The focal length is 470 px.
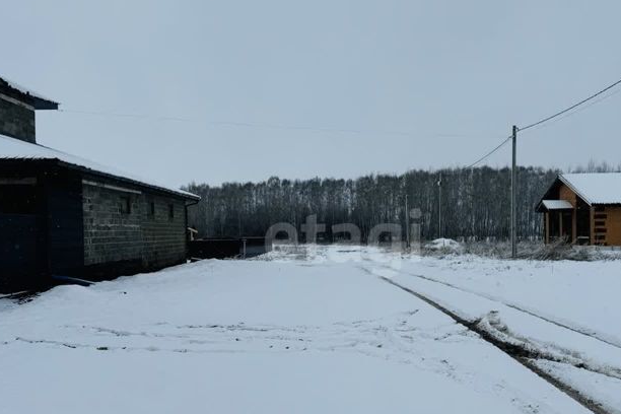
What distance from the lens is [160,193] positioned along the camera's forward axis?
20859mm

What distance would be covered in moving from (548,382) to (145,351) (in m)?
5.08

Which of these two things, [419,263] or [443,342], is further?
[419,263]

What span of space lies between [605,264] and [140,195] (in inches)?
703

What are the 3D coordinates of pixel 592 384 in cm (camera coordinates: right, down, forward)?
(300, 188, 469)

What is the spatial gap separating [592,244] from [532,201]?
49.3 metres

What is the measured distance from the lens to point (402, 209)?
7376cm

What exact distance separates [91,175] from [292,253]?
22112 mm

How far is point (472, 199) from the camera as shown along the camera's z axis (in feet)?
227

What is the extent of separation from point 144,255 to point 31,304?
8.64m

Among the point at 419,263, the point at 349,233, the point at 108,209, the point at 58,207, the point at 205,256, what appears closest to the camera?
the point at 58,207

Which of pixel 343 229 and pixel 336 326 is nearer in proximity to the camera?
pixel 336 326

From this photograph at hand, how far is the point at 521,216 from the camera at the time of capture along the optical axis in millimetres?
67146

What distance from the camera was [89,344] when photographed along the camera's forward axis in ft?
22.7

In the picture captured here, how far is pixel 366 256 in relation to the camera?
3244cm

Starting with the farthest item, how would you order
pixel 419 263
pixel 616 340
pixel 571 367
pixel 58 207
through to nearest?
pixel 419 263, pixel 58 207, pixel 616 340, pixel 571 367

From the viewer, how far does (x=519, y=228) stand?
2601 inches

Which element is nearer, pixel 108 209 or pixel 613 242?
pixel 108 209

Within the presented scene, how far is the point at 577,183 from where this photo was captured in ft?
97.0

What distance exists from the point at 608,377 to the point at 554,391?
0.89 m

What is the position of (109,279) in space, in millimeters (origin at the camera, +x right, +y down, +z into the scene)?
(-6466, 2394, 15646)

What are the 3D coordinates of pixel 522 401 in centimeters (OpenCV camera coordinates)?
(201, 185, 422)

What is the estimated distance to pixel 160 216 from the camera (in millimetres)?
21358
